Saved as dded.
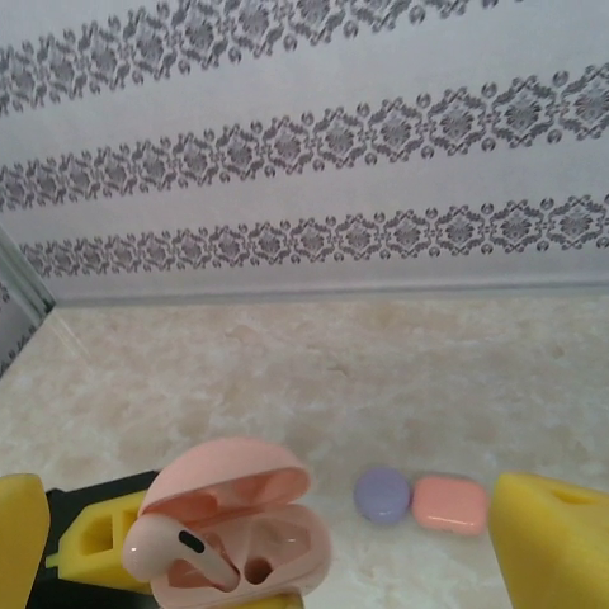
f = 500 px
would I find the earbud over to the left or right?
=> left
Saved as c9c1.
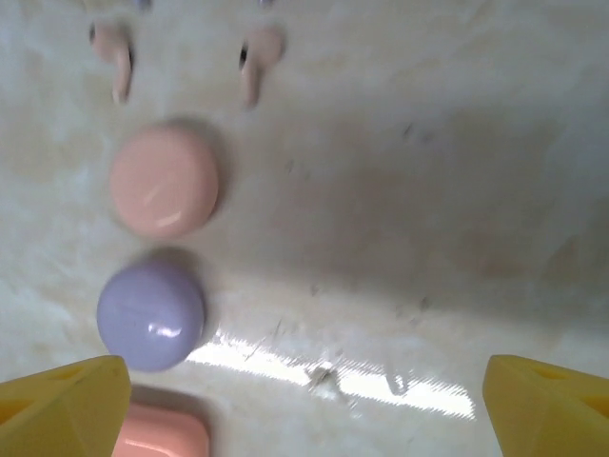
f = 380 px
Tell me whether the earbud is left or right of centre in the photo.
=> left
